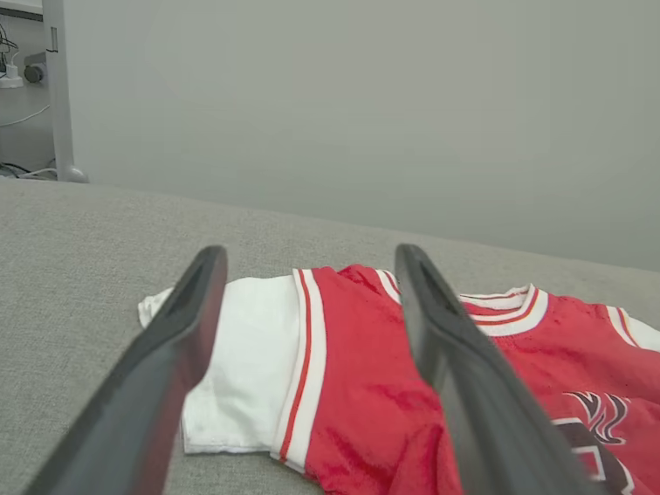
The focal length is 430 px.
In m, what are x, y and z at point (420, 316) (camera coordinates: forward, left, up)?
(0.087, -0.018, -0.014)

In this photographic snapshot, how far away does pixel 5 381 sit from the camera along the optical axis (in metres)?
0.22

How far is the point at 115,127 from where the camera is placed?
0.62m

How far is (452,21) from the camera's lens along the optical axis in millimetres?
570

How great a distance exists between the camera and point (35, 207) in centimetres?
36.3

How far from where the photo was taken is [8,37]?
6.524 feet

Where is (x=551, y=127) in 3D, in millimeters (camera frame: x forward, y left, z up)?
(666, -334, 184)

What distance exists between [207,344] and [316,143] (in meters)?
0.60

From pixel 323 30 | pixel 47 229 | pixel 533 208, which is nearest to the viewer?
pixel 47 229

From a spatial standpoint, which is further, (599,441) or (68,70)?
(68,70)

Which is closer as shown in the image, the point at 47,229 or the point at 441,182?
the point at 47,229

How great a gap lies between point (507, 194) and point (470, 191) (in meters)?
0.06

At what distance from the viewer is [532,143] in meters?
0.68

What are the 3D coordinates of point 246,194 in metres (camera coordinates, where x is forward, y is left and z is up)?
(0.699, 0.138, 0.090)

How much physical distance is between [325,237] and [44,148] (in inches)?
46.92

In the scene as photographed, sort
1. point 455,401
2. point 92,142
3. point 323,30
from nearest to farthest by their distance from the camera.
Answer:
point 455,401, point 323,30, point 92,142

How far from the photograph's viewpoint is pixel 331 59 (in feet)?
1.93

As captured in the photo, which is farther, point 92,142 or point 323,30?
point 92,142

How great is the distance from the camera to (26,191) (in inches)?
15.34

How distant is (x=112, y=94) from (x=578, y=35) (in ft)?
2.17

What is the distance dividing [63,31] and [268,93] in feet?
0.97

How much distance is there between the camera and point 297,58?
0.58 meters

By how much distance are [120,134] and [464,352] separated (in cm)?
68.4
